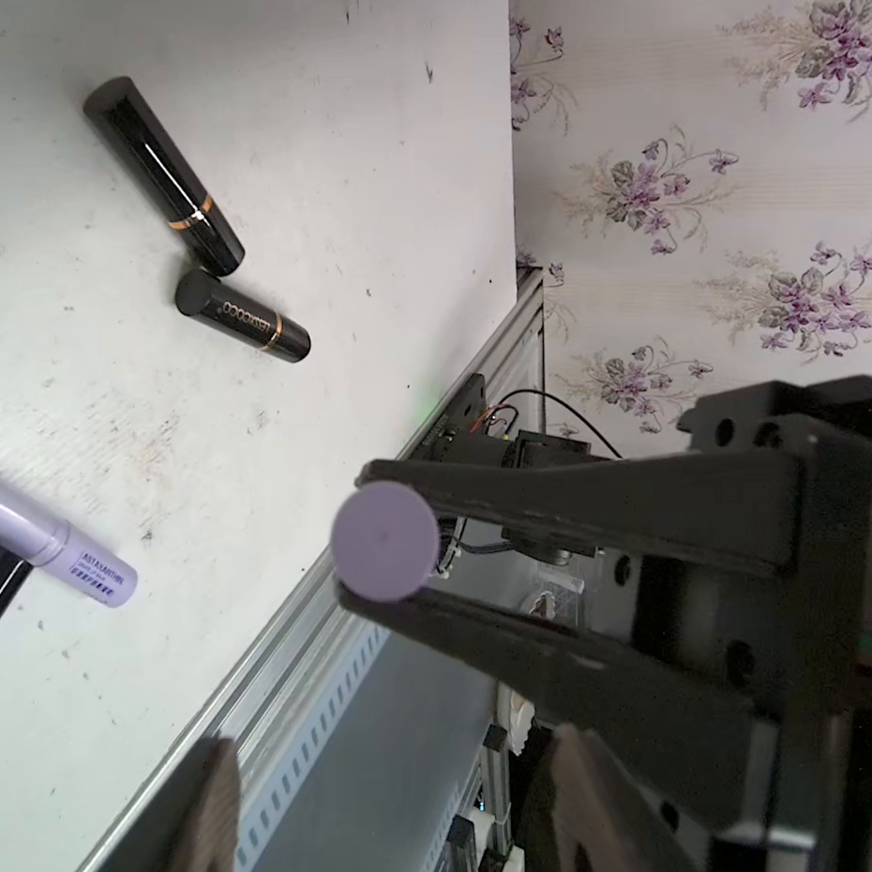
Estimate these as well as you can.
To fit around the lilac tube located at (383, 539), the fingers should spread 17mm.
